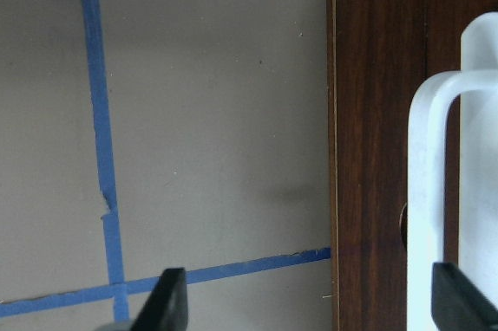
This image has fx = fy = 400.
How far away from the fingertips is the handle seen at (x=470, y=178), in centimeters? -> 7.5 centimeters.
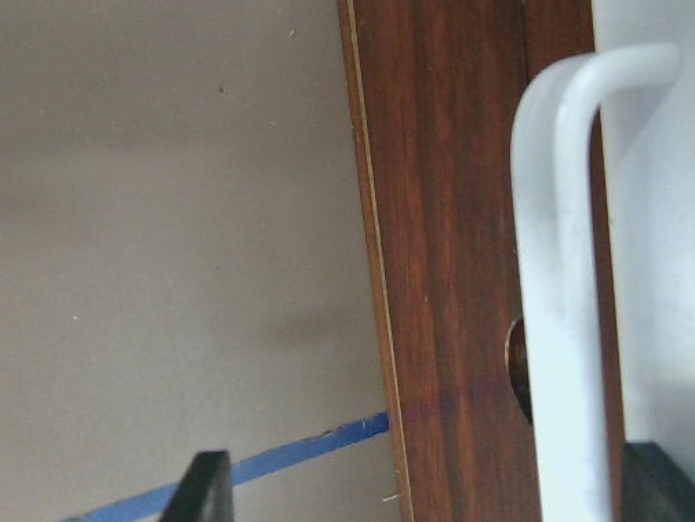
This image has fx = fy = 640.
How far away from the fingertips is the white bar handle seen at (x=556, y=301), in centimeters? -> 6.7 centimeters.
